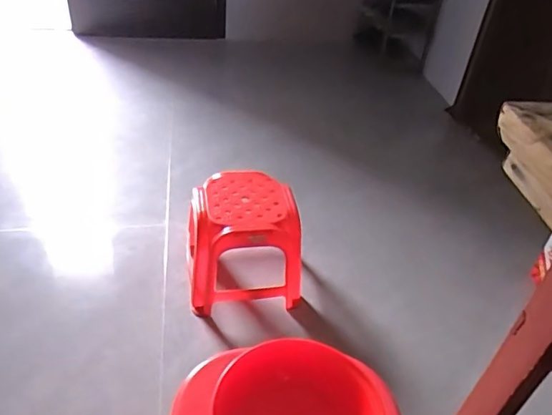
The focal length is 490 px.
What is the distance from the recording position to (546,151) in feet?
1.220

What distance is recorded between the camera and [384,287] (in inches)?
58.83

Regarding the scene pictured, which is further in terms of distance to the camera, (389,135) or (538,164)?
(389,135)

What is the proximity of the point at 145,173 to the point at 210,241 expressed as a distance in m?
0.657

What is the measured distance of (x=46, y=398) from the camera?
1.076 m

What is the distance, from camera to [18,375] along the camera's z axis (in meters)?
1.111

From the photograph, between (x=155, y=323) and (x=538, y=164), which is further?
(x=155, y=323)

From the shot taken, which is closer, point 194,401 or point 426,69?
point 194,401

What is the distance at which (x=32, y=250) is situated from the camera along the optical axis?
4.627 ft

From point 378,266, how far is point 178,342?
0.705 metres

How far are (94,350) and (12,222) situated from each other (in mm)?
566

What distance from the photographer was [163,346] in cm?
116.1

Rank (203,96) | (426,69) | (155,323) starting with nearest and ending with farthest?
1. (155,323)
2. (203,96)
3. (426,69)

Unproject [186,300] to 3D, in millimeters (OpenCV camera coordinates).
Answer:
(-235, 243, 1297)

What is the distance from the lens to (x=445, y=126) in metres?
2.190

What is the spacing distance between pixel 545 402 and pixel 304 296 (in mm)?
613

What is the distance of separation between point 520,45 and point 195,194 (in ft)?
4.991

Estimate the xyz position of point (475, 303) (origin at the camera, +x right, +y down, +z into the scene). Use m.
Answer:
(0.572, 0.273, 1.415)

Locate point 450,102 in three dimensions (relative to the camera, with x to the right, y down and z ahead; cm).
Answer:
(83.4, -50.0, 235.8)

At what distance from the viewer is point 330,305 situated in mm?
1387

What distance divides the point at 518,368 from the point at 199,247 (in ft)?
2.601

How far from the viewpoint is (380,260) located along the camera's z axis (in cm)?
160.7

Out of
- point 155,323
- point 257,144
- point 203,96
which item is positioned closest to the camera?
point 155,323
